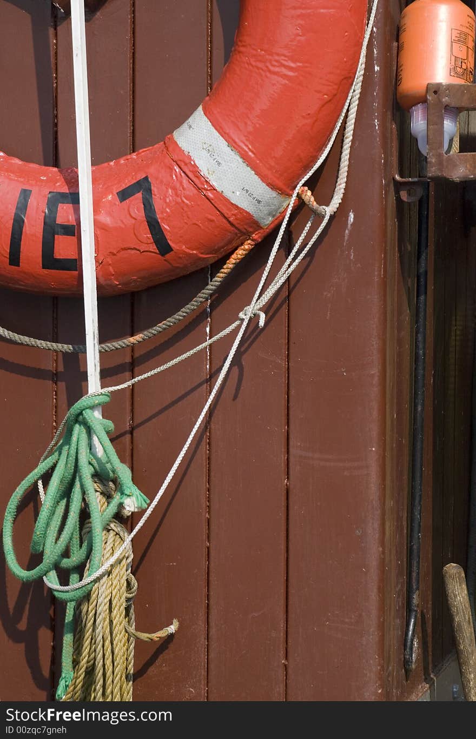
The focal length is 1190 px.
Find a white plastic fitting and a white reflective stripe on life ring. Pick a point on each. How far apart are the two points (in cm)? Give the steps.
White plastic fitting: pixel (422, 126), depth ≈ 135.2 cm
White reflective stripe on life ring: pixel (228, 169), depth ≈ 132.7 cm
Difference across the image ≈ 22.6 cm
Depth difference = 135.2 − 132.7 = 2.5 cm
Straight-line distance = √(difference across the image² + depth difference²) = √(22.6² + 2.5²) = 22.7 cm
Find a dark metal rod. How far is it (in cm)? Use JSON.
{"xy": [415, 437], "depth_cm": 146.9}
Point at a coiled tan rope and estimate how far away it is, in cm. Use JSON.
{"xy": [108, 621], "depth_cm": 135.1}
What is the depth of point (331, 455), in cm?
138.2
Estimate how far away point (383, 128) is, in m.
1.36
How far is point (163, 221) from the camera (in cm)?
134.1
